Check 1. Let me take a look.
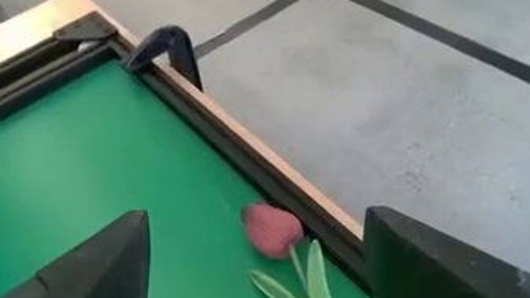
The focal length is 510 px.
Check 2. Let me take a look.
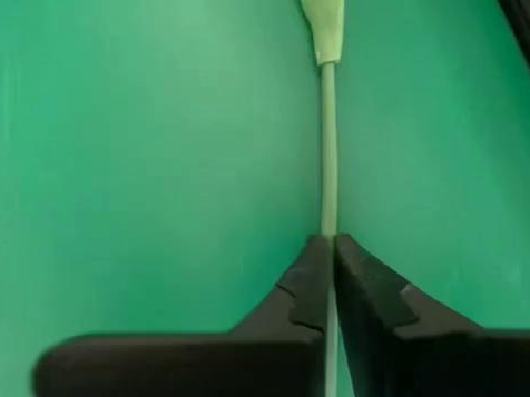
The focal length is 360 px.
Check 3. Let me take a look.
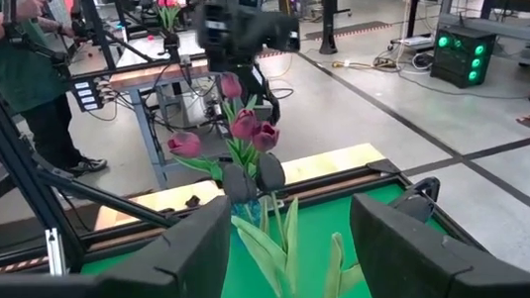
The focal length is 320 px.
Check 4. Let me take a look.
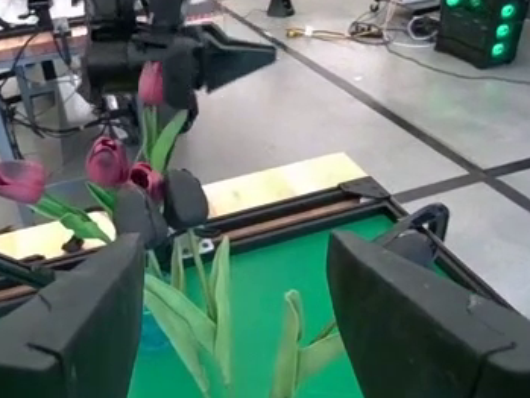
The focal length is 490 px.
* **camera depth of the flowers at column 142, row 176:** 360 mm
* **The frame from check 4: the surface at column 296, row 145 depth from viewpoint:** 2616 mm
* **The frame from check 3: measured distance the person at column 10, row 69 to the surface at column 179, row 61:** 825 mm
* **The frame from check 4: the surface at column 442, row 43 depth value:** 3501 mm
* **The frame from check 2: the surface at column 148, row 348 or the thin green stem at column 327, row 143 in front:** The surface at column 148, row 348
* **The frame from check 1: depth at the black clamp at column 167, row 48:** 535 mm
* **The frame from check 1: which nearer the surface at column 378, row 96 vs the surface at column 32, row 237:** The surface at column 32, row 237
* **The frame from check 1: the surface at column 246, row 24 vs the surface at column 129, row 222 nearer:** The surface at column 129, row 222
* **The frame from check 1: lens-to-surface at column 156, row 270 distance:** 381 mm
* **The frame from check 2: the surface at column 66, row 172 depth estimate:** 106 mm
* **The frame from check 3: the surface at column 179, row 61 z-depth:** 1851 mm
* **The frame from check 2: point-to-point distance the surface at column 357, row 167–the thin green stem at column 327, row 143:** 11 mm
